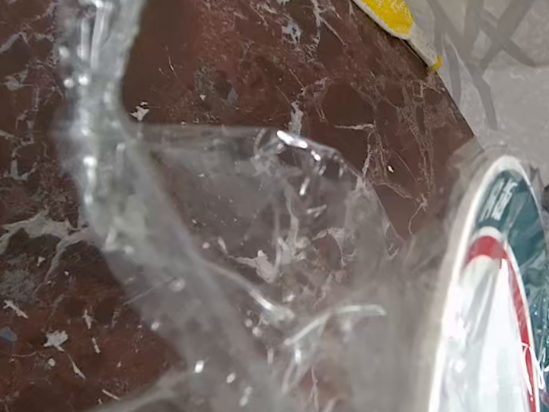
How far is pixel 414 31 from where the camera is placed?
24.30 inches

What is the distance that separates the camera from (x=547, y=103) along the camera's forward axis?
0.621m

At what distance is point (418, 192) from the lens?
1.691 feet

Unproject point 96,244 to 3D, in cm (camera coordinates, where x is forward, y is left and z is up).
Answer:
(32.5, 9.5, -1.9)

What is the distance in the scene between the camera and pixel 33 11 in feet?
1.172

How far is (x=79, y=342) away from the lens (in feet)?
0.993

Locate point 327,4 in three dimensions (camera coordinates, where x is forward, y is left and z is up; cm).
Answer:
(54.5, -6.0, 20.5)

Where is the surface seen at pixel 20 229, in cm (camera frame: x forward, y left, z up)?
(30.8, 12.6, -1.0)

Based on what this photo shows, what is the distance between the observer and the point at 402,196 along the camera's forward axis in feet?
1.628

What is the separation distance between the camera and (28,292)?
29.9cm

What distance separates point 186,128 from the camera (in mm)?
387

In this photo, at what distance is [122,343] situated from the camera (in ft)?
1.027
